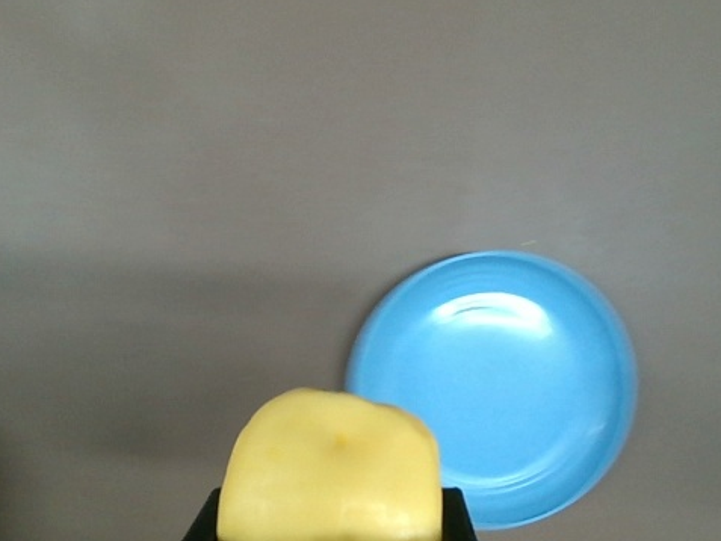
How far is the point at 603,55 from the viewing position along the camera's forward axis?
419mm

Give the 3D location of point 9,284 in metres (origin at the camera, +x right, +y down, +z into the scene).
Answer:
(-0.255, 0.011, 0.428)

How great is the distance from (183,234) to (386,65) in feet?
0.62

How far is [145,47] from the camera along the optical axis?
0.42 meters

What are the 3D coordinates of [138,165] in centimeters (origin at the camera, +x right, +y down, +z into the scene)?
(-15.9, -7.5, 42.6)

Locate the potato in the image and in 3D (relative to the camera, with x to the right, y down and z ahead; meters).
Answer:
[328,517], at (-0.007, 0.053, 0.123)

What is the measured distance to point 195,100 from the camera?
16.70 inches

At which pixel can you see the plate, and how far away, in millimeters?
(522, 392), 415 millimeters

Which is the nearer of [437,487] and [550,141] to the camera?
[437,487]

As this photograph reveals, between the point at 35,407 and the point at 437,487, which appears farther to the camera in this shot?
the point at 35,407

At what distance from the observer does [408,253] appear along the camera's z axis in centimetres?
42.3

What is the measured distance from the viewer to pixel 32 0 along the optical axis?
1.395 ft

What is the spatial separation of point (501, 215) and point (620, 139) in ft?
0.33

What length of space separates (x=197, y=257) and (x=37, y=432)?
0.18 metres

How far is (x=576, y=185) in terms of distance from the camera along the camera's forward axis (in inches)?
16.55

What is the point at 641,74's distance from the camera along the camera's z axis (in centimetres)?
41.9

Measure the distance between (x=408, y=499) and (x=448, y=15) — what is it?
376mm

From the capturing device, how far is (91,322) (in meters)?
0.43
